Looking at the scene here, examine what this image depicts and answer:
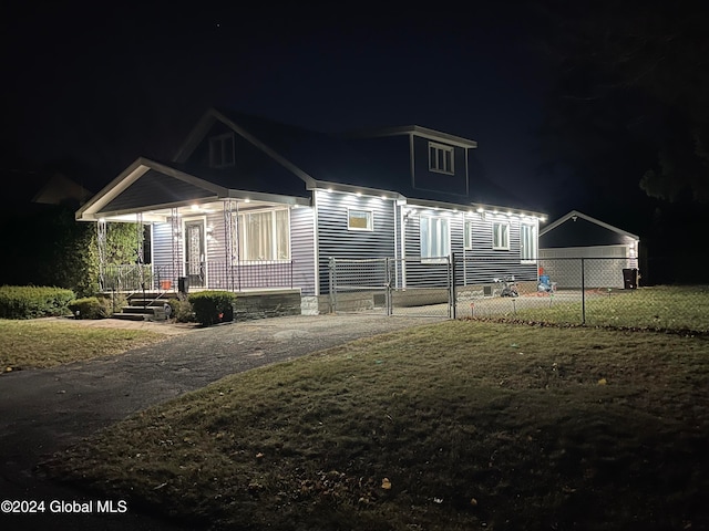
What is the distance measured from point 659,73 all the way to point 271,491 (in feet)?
35.3

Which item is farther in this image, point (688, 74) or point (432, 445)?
point (688, 74)

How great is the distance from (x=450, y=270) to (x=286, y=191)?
5.69 meters

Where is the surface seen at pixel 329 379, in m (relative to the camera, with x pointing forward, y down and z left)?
(7.99, 1.47, 0.32)

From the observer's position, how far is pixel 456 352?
938 cm

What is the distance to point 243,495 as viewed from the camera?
16.7ft

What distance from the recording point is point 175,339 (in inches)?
512

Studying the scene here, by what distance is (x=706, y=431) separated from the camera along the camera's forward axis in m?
5.60

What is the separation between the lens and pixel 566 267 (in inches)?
1328

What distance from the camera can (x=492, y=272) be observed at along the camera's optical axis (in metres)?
24.5

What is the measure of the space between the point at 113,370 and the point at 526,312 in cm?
913

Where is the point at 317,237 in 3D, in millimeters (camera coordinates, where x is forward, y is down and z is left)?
(17547, -794, 1043)

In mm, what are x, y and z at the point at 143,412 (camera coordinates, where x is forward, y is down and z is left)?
(7504, 1764, 2536)

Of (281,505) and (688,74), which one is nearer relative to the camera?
(281,505)

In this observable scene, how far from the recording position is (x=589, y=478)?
495 centimetres

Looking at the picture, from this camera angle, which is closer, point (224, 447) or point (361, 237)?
point (224, 447)

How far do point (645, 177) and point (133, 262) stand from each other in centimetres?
1661

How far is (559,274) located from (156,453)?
30.3 metres

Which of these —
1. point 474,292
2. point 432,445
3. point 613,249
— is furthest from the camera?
point 613,249

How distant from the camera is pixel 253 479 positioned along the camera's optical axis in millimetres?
5371

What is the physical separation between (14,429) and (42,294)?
1310cm

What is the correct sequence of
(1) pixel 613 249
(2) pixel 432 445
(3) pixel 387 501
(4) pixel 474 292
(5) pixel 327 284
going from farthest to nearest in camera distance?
(1) pixel 613 249, (4) pixel 474 292, (5) pixel 327 284, (2) pixel 432 445, (3) pixel 387 501

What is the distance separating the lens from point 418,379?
7.80m
